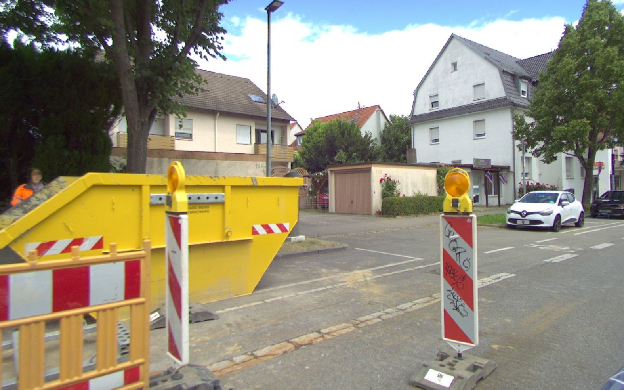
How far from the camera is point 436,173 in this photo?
74.8 feet

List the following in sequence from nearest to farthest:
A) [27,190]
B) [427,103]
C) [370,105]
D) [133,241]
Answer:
[133,241] < [27,190] < [427,103] < [370,105]

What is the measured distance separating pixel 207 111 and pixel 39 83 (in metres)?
16.1

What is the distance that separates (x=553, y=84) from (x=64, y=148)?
82.8 ft

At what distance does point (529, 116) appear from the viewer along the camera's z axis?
31.0 m

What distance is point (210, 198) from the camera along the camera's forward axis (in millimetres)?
5199

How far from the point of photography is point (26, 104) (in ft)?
29.8

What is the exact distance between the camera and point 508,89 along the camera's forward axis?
2948 cm

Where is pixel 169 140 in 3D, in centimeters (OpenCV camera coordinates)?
(-827, -307, 2265)

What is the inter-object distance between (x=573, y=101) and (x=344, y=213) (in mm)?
18952

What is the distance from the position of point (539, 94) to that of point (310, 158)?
1634 cm

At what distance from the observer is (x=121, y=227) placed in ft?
14.6

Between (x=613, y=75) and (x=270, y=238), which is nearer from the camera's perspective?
(x=270, y=238)

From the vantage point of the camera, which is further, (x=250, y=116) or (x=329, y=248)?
(x=250, y=116)

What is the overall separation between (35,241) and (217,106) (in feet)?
72.4

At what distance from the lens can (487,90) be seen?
31.1m

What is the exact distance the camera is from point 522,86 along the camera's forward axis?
1190 inches

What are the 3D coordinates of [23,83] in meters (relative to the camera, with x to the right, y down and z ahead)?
(-6.64, -2.48, 8.91)

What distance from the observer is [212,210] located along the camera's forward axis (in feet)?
17.3

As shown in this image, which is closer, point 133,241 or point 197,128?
point 133,241

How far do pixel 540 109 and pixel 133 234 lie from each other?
25.6 metres

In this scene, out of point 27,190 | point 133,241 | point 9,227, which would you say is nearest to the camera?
point 9,227

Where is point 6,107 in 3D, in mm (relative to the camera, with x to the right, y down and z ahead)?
(-6788, -1869, 8588)
